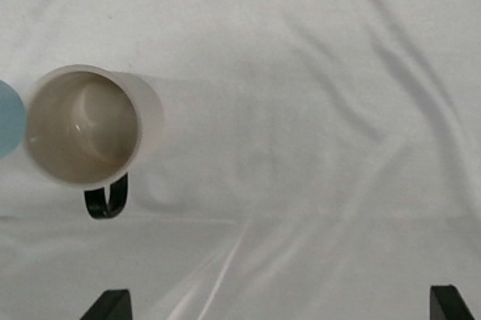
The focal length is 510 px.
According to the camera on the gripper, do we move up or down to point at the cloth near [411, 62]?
up

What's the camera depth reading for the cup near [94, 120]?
0.463 metres

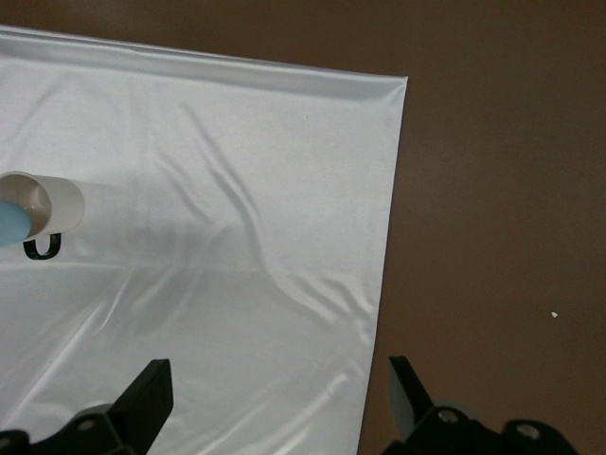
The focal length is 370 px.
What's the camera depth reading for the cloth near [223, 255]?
0.592 metres

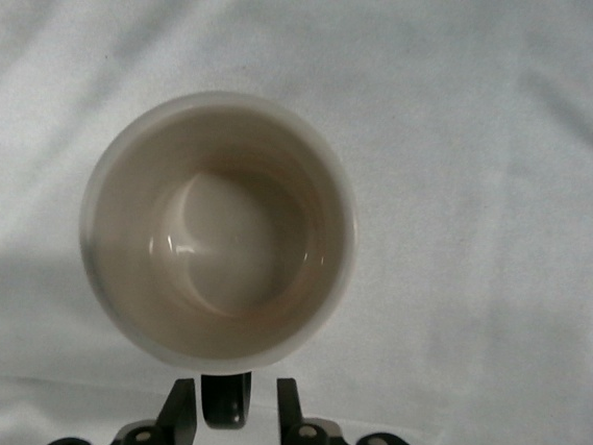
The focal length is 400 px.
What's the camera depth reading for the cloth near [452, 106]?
0.217 metres

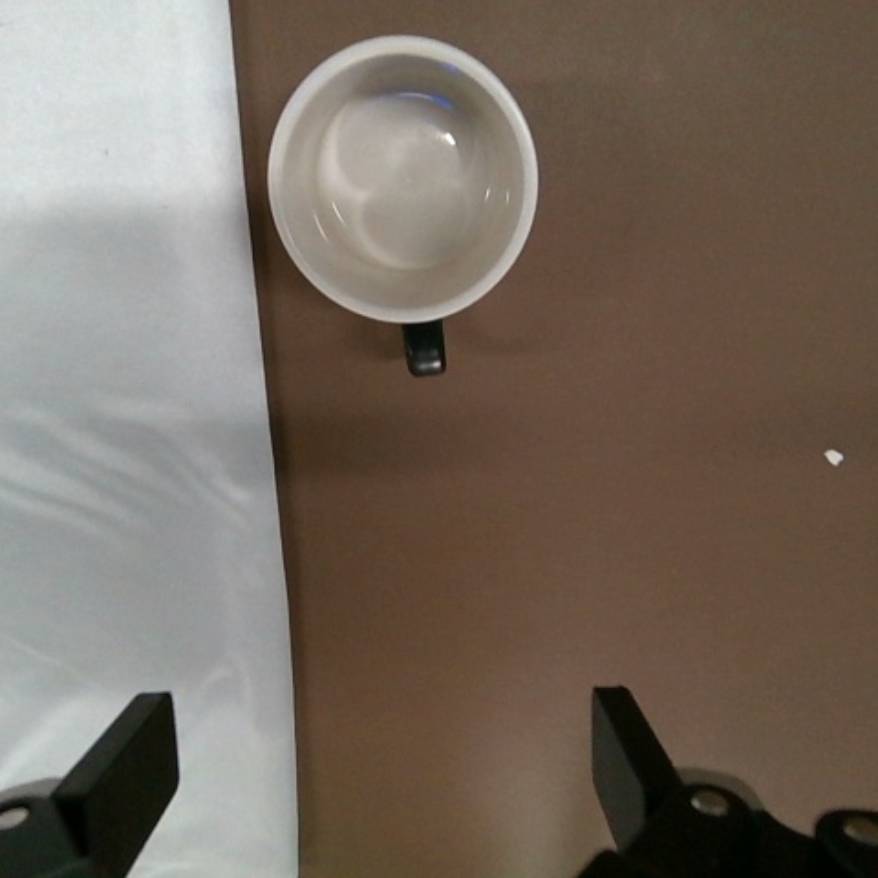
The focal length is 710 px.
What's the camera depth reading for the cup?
0.322 metres

